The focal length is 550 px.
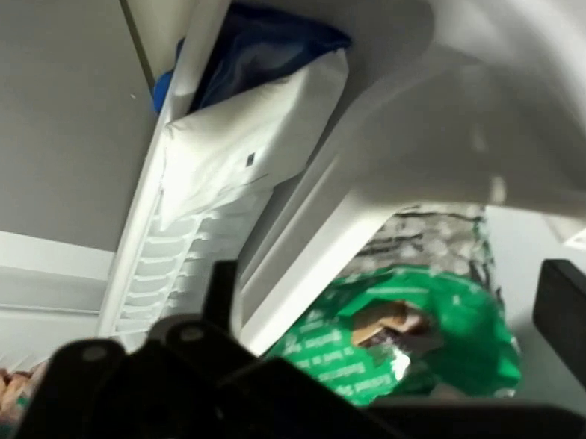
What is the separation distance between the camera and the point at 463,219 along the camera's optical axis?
288 millimetres

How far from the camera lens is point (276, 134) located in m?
0.380

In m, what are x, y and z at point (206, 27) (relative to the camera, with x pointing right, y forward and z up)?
(-0.051, 0.324, 0.113)

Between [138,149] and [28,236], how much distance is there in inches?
12.76

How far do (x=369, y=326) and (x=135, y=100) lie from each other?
889 mm

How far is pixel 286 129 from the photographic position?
0.382 m

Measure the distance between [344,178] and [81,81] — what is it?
0.828m

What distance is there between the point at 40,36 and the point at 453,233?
0.869m

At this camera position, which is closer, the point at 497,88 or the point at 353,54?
the point at 497,88

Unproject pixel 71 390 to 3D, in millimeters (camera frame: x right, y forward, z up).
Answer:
(-39, 95, -30)

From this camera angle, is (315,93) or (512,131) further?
(315,93)

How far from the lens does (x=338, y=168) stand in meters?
0.228

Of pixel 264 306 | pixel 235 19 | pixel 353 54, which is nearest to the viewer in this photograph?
pixel 264 306

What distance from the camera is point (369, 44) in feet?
1.352

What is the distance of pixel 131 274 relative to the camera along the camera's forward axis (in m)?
0.533

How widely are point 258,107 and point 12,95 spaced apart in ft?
1.877

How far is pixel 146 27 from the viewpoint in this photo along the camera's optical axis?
1245mm

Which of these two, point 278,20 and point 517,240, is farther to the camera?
point 278,20

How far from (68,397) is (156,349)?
2.4 centimetres

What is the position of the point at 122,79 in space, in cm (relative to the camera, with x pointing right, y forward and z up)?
(-32.2, 103.5, 26.5)

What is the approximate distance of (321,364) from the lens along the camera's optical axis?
0.256 meters

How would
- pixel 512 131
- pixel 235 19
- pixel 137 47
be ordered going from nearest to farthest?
pixel 512 131, pixel 235 19, pixel 137 47

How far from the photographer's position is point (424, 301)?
0.252 meters
